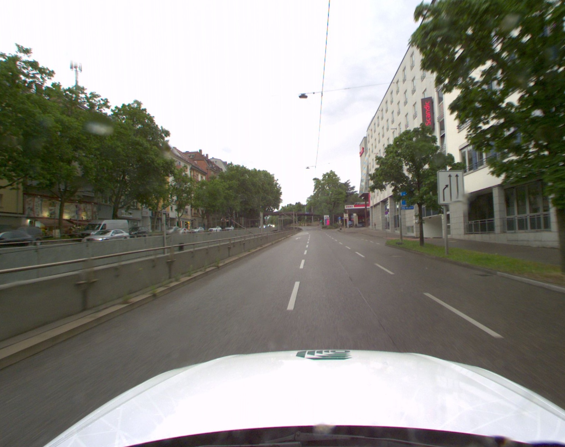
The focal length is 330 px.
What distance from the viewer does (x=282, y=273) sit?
34.4 ft

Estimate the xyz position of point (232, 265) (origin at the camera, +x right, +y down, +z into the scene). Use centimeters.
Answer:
(-186, 164, 1323)

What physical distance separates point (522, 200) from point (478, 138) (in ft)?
48.0

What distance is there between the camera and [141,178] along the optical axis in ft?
161

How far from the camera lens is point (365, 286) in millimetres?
7949

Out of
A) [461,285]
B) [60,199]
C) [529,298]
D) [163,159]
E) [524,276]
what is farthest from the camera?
[163,159]

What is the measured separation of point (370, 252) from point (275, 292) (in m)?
10.8

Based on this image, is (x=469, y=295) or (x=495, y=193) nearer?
(x=469, y=295)

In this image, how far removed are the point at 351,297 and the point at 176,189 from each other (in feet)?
222

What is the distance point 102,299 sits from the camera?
641cm

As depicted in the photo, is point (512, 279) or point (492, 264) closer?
point (512, 279)

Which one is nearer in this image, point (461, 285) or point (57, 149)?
point (461, 285)

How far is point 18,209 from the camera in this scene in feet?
135

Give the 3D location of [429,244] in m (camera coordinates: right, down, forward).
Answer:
(9.56, 1.31, 20.33)

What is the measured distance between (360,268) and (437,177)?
700cm

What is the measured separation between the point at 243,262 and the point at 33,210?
131ft

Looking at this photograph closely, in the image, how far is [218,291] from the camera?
7.87m

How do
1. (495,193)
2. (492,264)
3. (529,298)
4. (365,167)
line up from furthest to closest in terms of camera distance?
1. (365,167)
2. (495,193)
3. (492,264)
4. (529,298)

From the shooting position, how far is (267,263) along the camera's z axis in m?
13.3

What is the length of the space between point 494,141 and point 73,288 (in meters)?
12.2

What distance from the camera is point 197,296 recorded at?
7563 millimetres

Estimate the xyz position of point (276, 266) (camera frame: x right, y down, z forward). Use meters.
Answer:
(-0.13, 1.62, 12.77)

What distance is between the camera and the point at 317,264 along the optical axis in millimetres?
12779
